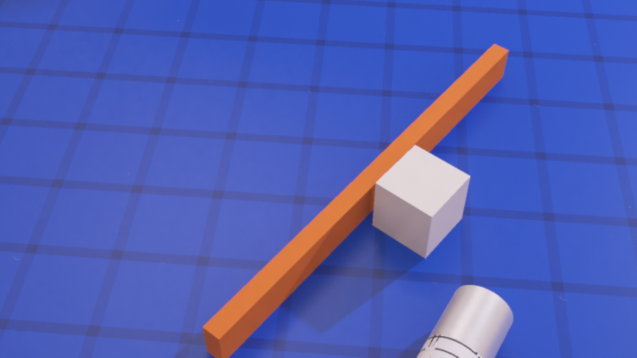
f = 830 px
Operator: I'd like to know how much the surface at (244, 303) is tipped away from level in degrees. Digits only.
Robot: 0
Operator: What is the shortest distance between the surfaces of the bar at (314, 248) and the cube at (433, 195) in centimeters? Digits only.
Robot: 0.7
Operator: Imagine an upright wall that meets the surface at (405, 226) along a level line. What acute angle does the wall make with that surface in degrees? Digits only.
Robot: 0
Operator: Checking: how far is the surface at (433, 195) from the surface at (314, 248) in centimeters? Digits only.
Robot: 7.1
